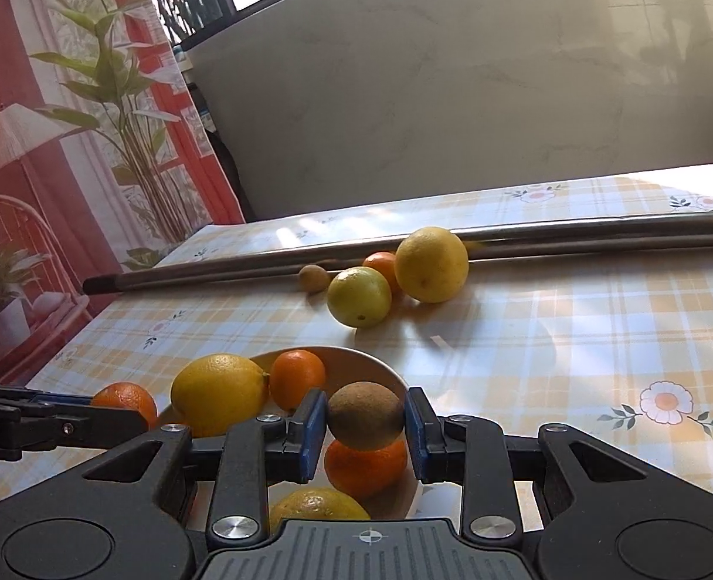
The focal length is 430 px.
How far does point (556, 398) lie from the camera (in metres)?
0.218

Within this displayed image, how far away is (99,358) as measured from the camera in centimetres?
45.5

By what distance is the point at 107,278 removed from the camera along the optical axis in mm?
637

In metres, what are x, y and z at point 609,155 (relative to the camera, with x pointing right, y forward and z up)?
(0.824, 1.214, 0.442)

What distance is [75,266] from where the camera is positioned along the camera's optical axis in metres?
0.851

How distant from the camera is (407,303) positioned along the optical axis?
349 millimetres

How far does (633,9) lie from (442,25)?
0.625m

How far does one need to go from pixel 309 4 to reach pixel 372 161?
64.3 centimetres

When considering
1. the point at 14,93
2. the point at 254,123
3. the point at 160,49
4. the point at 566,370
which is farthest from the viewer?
the point at 254,123

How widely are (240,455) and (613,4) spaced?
1473mm

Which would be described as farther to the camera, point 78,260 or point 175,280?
point 78,260

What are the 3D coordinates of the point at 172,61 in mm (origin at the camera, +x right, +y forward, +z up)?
(-495, 985, 610)

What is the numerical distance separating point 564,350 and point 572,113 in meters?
1.257

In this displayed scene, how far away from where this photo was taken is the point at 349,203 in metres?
1.729

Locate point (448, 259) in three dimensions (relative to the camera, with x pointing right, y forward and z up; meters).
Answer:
(0.065, 0.308, 0.022)

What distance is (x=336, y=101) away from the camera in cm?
150.6

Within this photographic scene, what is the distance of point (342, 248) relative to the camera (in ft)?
1.365

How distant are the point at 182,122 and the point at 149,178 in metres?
0.180

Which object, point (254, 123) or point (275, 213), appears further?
point (275, 213)

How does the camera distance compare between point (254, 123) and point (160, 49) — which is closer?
point (160, 49)

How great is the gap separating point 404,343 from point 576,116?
1.260 metres

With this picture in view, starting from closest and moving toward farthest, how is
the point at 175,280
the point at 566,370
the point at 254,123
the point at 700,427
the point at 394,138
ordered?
the point at 700,427
the point at 566,370
the point at 175,280
the point at 394,138
the point at 254,123

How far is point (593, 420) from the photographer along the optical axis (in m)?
0.196
